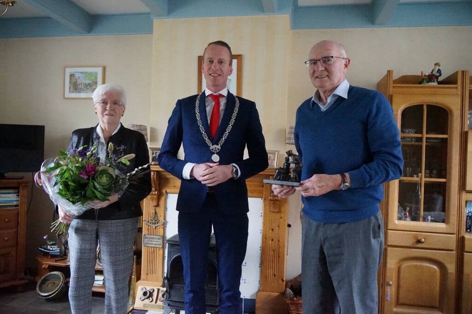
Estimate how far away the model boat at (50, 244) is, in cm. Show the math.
Opposite edges: (38, 248), (60, 248)
Real size ≈ 22.1 cm
Size in pixels = 60 - 38 = 22 px
Focal length ≈ 320 px
Distance = focal length * real size / size in pixels = 320 * 22.1 / 22 = 321.5 cm
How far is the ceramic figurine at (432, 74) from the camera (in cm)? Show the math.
Opposite edges: (420, 73), (441, 73)
Real size ≈ 18.1 cm
Size in pixels = 441 - 420 = 21 px
Distance = focal length * real size / size in pixels = 320 * 18.1 / 21 = 275.8 cm
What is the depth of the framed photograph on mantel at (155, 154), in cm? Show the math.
Opposite edges: (154, 147), (154, 164)
Real size ≈ 16.0 cm
Size in pixels = 164 - 147 = 17 px
Distance = focal length * real size / size in pixels = 320 * 16.0 / 17 = 301.2 cm
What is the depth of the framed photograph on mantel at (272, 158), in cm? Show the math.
Opposite edges: (273, 150), (273, 168)
Real size ≈ 16.4 cm
Size in pixels = 168 - 150 = 18 px
Distance = focal length * real size / size in pixels = 320 * 16.4 / 18 = 291.6 cm
